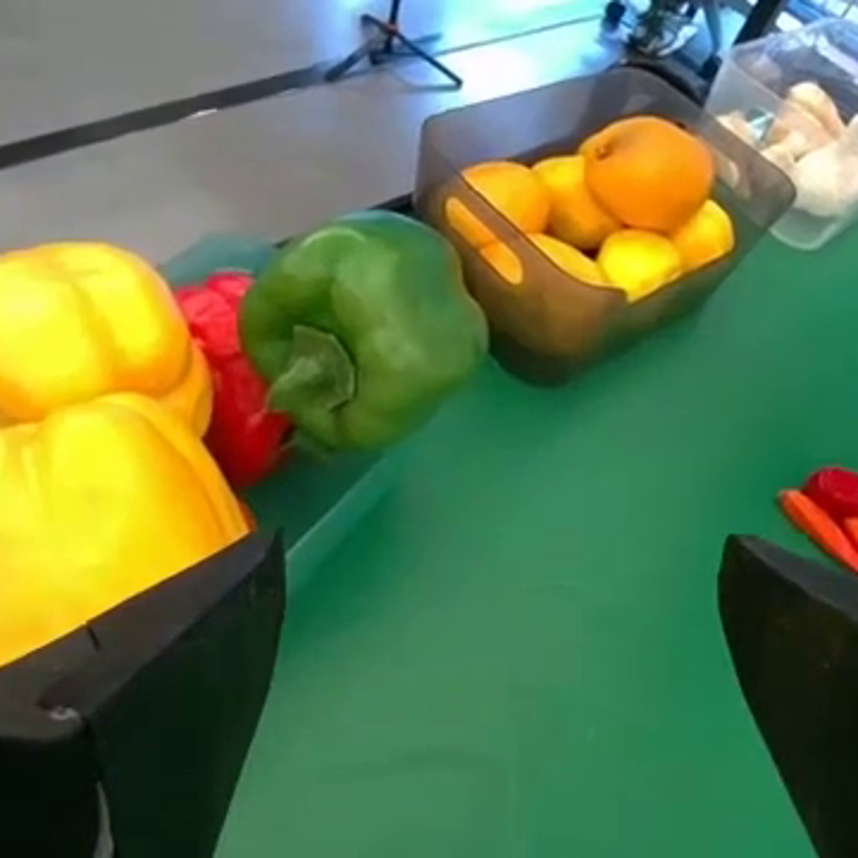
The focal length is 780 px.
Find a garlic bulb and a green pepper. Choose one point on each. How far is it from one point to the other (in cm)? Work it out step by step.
Garlic bulb: at (825, 170), depth ≈ 52.7 cm
Green pepper: at (365, 334), depth ≈ 23.5 cm
Offset in the image plane ≈ 32.7 cm
Depth offset = 52.7 − 23.5 = 29.2 cm
Distance = √(offset in the image plane² + depth offset²) = √(32.7² + 29.2²) = 43.8 cm
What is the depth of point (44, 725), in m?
0.055
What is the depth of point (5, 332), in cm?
21.7
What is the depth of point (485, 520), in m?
0.354
